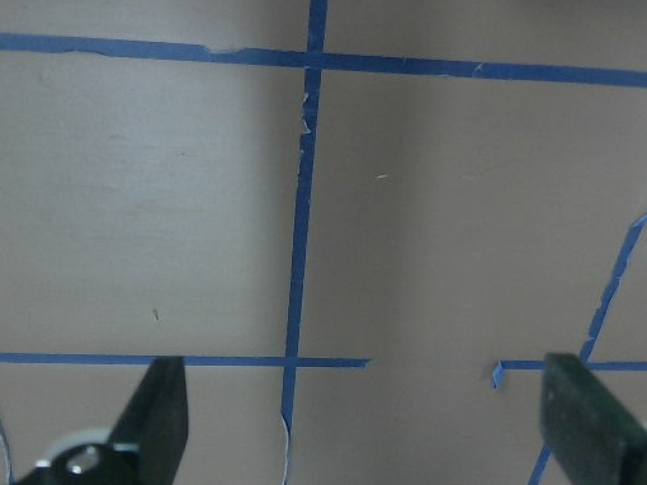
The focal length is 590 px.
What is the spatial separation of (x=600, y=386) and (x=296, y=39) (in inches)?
10.56

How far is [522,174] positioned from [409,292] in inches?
4.58

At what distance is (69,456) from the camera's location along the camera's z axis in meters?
0.099

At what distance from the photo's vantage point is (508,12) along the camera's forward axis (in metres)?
0.338

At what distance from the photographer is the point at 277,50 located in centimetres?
34.0

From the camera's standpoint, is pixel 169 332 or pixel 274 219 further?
pixel 169 332

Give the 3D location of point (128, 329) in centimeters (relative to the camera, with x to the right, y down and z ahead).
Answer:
(-14.3, 6.4, 43.7)

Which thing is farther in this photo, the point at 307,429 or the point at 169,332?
the point at 307,429

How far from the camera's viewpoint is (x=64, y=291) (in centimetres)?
41.5

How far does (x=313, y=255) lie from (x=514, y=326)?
0.171m

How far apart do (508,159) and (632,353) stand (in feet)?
0.719

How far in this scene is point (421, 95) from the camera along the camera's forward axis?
0.360 meters

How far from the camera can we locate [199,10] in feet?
1.067

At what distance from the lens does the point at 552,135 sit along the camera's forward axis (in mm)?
381

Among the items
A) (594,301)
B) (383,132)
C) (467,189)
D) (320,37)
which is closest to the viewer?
(320,37)

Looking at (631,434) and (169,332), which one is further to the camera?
(169,332)

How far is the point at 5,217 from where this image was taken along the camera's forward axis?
0.382 m

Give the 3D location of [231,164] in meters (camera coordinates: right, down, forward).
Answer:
(-0.058, -0.049, 0.374)

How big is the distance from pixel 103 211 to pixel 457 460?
377mm

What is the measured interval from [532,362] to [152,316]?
30.1 centimetres

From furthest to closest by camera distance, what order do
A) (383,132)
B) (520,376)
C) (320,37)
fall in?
1. (520,376)
2. (383,132)
3. (320,37)

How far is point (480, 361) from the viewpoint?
0.480 metres

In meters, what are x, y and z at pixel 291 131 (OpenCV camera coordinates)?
(-0.020, -0.069, 0.366)
